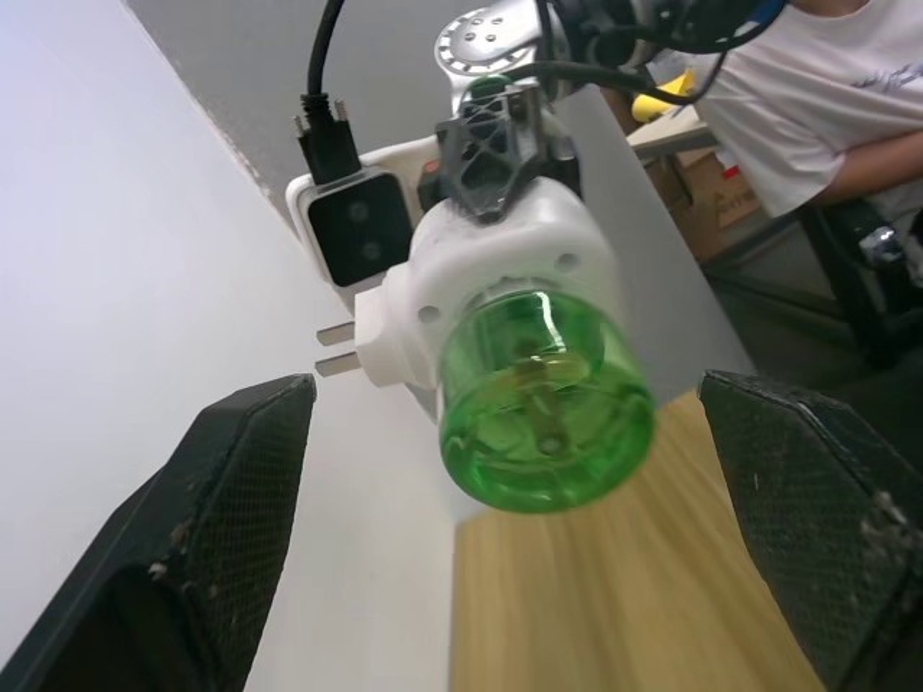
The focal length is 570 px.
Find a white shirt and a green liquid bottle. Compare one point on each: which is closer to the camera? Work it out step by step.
White shirt: at (822, 87), depth: about 82.2 cm
Green liquid bottle: at (545, 424), depth: about 10.9 cm
Comparison: 10.9 < 82.2
Answer: green liquid bottle
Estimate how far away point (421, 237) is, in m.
0.14
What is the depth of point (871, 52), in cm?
79.0
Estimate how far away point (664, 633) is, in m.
0.34
